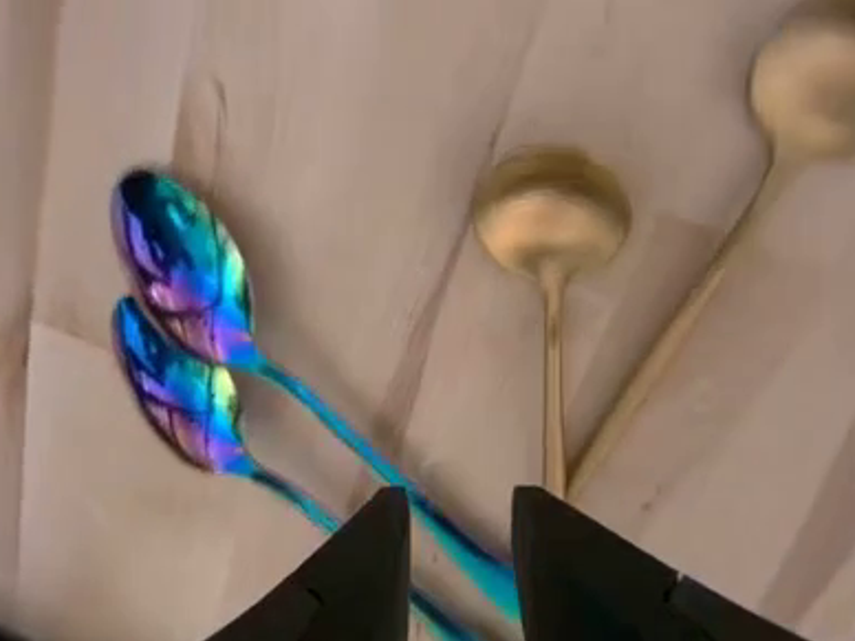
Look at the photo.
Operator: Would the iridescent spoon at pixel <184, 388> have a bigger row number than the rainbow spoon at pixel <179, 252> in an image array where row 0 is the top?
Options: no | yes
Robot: yes
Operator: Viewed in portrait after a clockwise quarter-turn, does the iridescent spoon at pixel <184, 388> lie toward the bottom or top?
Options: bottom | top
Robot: top
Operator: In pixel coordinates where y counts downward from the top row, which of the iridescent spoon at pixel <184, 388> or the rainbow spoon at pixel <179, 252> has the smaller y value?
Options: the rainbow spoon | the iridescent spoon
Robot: the rainbow spoon
